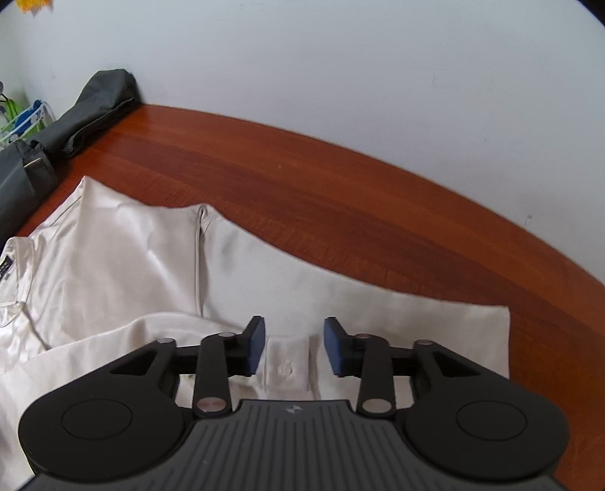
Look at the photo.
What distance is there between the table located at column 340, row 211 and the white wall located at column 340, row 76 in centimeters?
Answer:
19.0 cm
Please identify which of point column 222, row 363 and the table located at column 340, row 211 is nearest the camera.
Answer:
point column 222, row 363
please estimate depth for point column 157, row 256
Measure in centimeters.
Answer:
27.7 cm
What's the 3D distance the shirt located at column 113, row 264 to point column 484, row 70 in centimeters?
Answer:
49.5 cm
